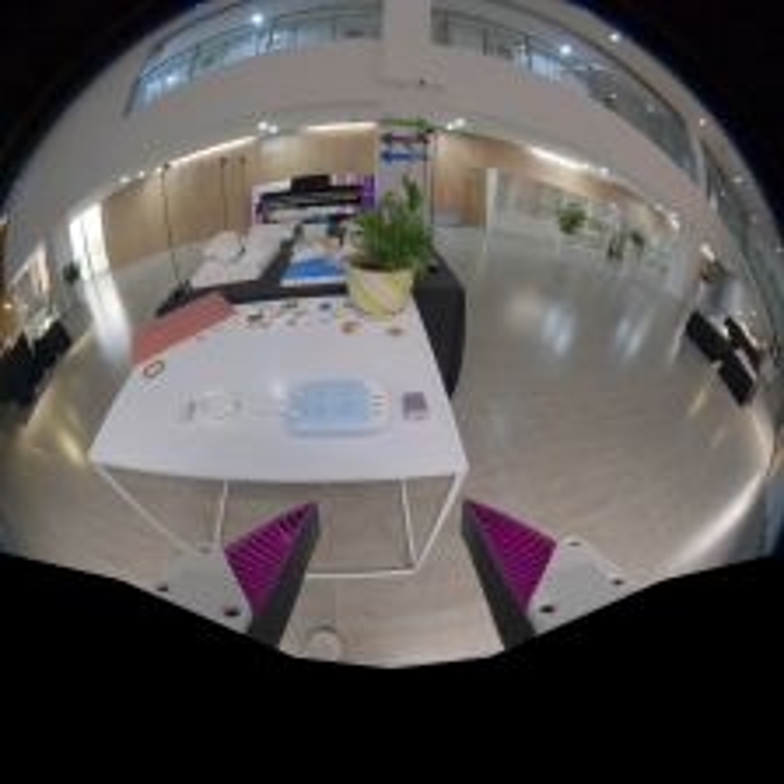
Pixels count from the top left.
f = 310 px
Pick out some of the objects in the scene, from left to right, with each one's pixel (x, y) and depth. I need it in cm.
1. red folder: [211, 309], 82.9 cm
2. white coiled cable: [222, 404], 54.5 cm
3. blue book: [316, 271], 105.8 cm
4. black piano: [316, 201], 320.0 cm
5. light blue power strip: [334, 407], 51.2 cm
6. potted green plant: [393, 236], 63.8 cm
7. potted green plant: [572, 218], 366.9 cm

